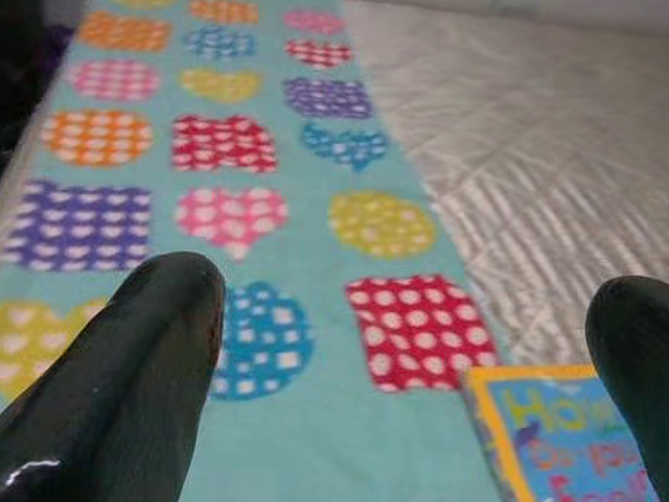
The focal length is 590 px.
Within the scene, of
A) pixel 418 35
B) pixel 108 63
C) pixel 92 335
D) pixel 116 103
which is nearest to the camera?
pixel 92 335

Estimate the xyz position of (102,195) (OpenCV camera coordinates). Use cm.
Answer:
(-24.8, -6.0, 65.5)

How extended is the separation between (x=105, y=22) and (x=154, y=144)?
36.5 cm

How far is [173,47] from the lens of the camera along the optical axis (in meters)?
0.96

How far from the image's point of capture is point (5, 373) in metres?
0.47

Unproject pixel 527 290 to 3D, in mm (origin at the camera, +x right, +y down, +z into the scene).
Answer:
(212, 44, 640)

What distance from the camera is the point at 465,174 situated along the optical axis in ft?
2.64

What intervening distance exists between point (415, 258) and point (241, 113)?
349 mm

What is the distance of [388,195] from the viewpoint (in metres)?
0.74

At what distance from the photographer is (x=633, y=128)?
3.287 ft

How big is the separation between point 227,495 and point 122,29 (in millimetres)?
814

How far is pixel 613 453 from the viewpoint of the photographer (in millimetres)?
482

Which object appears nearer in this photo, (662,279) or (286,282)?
(286,282)

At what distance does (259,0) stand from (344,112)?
1.440 feet

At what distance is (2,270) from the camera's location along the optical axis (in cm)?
55.1

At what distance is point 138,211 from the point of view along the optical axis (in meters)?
0.65

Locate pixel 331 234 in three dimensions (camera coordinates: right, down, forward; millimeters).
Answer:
(-2, -18, 659)

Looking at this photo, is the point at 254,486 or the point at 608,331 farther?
the point at 254,486

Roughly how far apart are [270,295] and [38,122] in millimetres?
396

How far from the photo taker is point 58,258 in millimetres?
573

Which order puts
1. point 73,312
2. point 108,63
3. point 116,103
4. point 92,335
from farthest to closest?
1. point 108,63
2. point 116,103
3. point 73,312
4. point 92,335

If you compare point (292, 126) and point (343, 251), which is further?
point (292, 126)

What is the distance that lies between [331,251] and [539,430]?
274 mm
